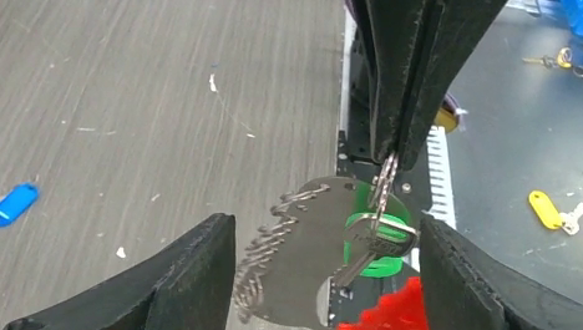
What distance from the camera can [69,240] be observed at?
0.498 metres

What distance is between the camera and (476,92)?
68.3 centimetres

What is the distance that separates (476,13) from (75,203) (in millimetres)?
472

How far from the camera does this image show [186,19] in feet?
2.314

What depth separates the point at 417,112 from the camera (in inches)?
6.04

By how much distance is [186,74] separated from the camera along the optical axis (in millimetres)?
644

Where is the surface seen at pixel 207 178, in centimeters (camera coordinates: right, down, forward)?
(-8.4, 1.4, 55.6)

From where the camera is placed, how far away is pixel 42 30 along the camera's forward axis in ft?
2.164

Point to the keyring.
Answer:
(293, 258)

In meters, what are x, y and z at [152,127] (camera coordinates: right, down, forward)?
(-0.147, -0.040, 0.589)

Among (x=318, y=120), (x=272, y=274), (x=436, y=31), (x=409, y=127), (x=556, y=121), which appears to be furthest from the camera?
(x=556, y=121)

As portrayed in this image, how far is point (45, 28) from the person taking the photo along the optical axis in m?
0.664

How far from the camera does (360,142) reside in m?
0.604

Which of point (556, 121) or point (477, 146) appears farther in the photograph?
point (556, 121)

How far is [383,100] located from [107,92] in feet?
1.689

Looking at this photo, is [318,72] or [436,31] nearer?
[436,31]

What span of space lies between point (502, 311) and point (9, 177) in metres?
0.544

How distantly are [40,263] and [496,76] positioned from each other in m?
0.581
